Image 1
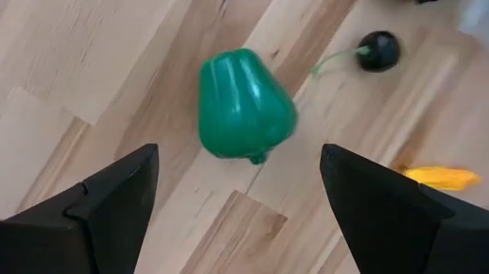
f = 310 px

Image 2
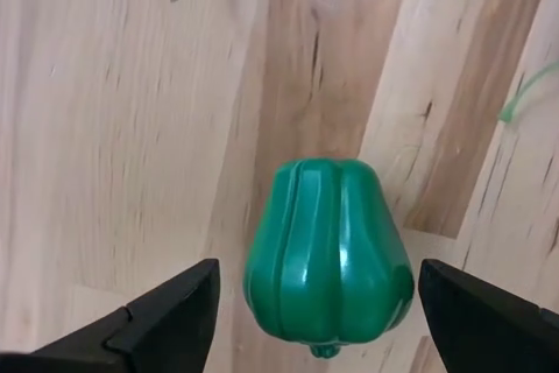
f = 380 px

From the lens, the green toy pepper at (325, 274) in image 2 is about 3.7 inches away.
